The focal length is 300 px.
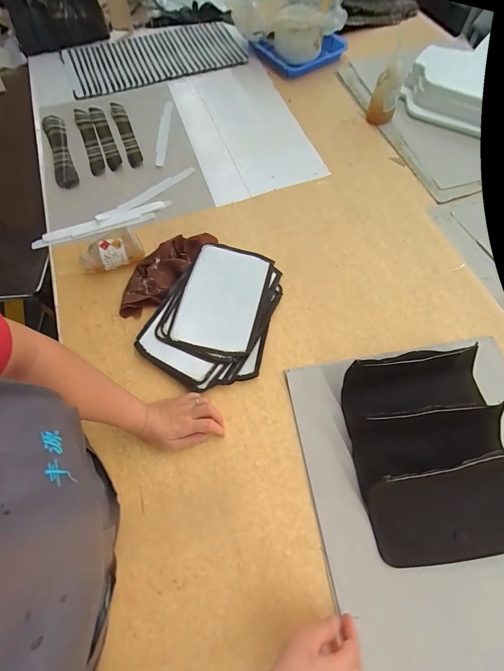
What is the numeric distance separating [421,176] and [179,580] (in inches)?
34.48

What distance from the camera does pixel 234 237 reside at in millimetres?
613

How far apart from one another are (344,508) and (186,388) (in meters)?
0.306

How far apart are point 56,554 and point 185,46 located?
1.392 meters

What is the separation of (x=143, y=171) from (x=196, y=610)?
855 mm

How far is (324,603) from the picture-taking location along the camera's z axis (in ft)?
1.277

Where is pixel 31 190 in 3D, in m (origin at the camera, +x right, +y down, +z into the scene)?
(-0.814, -0.534, 1.103)

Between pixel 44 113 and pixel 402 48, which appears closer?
pixel 402 48

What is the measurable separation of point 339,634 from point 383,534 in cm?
13.0

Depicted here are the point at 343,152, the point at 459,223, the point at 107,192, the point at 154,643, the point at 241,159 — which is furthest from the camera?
the point at 241,159

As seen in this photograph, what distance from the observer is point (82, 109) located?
2.602 feet

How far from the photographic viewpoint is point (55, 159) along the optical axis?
2.427ft

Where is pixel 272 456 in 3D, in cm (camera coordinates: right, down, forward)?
(3.2, 19.0, 47.1)

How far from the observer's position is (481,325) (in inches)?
20.66

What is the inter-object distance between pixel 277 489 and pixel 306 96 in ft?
3.089

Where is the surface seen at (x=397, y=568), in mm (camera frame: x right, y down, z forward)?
(196, 314, 403)

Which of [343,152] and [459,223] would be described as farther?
[343,152]

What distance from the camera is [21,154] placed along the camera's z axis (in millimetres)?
1053

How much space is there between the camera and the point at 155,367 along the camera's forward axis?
0.527 metres

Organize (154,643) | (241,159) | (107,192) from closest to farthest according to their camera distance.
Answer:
(154,643), (107,192), (241,159)

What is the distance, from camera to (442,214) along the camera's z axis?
62.5 centimetres

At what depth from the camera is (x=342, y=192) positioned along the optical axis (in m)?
0.647
